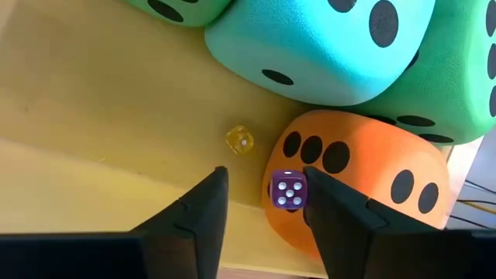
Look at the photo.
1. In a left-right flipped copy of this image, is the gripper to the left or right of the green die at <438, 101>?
Right.
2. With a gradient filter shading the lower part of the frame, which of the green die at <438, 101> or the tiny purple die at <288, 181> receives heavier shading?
The tiny purple die.
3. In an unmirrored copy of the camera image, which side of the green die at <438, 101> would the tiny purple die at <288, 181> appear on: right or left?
Left.
